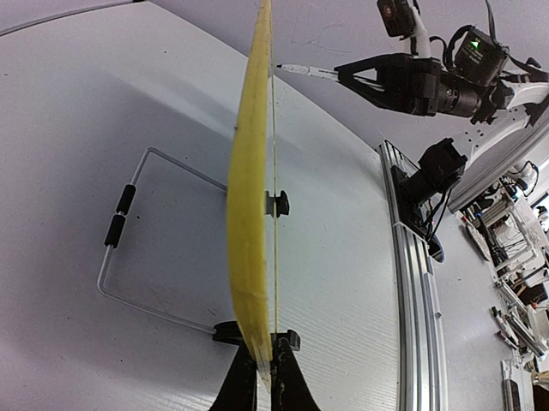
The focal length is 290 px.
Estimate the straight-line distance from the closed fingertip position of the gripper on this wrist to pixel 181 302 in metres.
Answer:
0.147

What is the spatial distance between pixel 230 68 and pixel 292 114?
155 millimetres

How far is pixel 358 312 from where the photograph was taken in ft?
1.033

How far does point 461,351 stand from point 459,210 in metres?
0.590

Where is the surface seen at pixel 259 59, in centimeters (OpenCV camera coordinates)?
(-0.2, -3.7, 7.1)

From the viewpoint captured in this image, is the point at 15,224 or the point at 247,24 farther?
the point at 247,24

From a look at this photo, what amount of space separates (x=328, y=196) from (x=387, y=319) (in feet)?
0.646

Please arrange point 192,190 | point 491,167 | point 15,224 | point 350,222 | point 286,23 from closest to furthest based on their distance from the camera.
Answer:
point 15,224 < point 192,190 < point 350,222 < point 286,23 < point 491,167

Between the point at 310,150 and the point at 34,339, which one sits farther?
the point at 310,150

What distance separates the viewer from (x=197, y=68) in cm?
46.1

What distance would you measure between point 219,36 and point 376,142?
47.6 centimetres

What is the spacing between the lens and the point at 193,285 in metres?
0.235

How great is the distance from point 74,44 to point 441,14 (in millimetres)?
704

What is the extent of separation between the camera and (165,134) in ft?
1.060

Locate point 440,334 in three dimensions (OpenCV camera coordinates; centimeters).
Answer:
(26.1, 20.2, 35.5)

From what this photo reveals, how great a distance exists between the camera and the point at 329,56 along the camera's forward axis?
1.955ft

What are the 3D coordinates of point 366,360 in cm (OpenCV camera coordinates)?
(11.0, 17.7, 27.7)

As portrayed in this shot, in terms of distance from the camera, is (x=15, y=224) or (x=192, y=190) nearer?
(x=15, y=224)

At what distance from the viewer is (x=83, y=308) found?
0.564 feet

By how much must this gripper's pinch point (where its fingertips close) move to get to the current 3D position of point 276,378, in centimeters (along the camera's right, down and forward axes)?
(0.2, -0.4, -2.6)

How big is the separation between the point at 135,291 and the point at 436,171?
0.538 m

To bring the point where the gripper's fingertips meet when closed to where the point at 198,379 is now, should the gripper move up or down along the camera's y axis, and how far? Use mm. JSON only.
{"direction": "down", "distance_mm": 82}

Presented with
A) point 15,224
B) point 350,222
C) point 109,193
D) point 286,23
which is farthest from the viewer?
point 286,23

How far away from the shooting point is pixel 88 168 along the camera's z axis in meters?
0.241

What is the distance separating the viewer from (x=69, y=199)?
0.213 meters

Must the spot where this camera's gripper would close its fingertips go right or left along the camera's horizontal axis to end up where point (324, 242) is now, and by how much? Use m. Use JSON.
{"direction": "right", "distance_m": 0.072}

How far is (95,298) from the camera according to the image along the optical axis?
0.596 feet
